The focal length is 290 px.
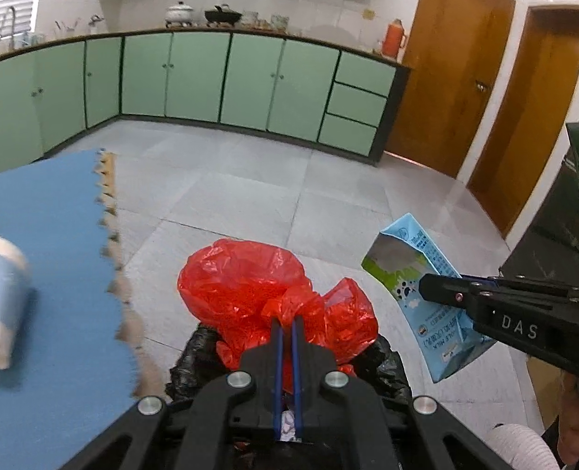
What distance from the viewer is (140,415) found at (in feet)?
0.185

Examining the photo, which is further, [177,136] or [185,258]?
[177,136]

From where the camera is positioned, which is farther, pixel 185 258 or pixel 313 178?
pixel 313 178

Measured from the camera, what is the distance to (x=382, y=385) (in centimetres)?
38.4

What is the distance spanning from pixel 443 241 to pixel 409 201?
373mm

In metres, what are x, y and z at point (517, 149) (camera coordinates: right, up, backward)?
(1.844, 0.745, -1.692)

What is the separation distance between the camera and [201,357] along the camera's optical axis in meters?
0.354

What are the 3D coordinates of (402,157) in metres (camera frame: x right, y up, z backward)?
(1.054, 0.739, -2.449)

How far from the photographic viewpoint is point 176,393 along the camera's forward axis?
297 millimetres

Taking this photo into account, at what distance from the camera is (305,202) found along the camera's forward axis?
136.3cm

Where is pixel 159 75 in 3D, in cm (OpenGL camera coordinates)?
(-98.6, 125.2, -178.3)

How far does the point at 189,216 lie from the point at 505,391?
138.8 centimetres

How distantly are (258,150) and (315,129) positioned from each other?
451 mm

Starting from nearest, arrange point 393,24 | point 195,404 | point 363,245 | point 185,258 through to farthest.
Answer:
1. point 195,404
2. point 185,258
3. point 363,245
4. point 393,24

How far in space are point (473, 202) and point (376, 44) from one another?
4.885 ft

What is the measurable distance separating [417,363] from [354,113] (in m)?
1.621

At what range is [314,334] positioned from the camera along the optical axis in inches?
4.92

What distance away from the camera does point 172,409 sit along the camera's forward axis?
6.5 centimetres

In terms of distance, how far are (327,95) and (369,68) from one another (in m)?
0.346

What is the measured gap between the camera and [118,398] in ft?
0.348

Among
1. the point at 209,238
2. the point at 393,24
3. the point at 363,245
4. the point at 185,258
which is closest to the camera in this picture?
the point at 185,258

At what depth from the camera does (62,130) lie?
1.379m
